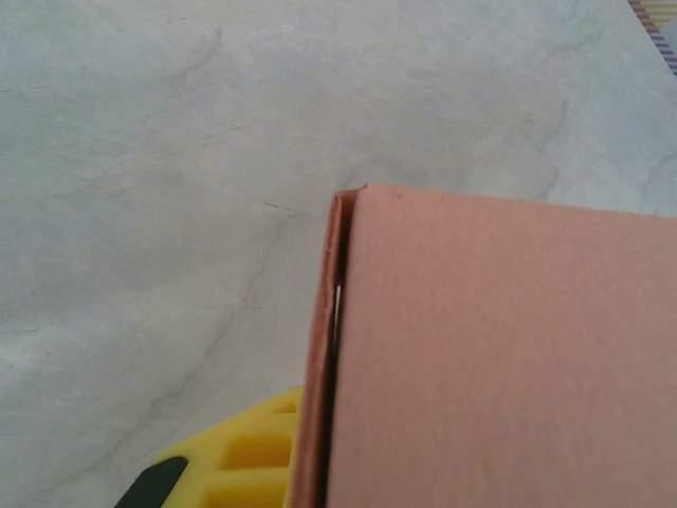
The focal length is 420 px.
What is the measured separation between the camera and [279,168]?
11.04 inches

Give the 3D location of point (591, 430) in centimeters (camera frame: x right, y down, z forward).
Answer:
(3.3, 2.2, 5.2)

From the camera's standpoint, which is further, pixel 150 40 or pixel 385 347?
pixel 150 40

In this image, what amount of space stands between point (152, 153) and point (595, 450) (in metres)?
0.260

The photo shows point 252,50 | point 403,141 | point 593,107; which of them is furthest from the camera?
point 593,107

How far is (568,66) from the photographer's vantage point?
0.453 meters

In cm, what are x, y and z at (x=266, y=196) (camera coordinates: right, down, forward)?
(-4.3, -3.8, 27.1)

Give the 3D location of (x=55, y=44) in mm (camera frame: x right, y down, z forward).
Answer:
(-168, -128, 249)

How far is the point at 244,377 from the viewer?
232mm

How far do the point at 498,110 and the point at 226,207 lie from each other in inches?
10.82

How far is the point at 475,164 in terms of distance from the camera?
13.84 inches

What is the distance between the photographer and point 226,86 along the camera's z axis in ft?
0.934

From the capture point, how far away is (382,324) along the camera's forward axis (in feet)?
0.193

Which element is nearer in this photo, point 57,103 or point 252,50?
point 57,103

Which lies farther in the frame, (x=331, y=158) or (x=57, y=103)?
(x=331, y=158)

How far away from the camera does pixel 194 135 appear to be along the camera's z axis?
26.5 cm

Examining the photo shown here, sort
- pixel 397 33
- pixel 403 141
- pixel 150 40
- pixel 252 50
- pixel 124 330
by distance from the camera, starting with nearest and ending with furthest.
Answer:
pixel 124 330 → pixel 150 40 → pixel 252 50 → pixel 403 141 → pixel 397 33

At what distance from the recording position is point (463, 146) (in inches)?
13.89

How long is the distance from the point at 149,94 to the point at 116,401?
184 millimetres

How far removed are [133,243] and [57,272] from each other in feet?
0.129

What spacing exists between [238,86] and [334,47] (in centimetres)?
9.5

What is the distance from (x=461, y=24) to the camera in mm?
404

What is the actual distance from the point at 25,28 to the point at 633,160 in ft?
1.790
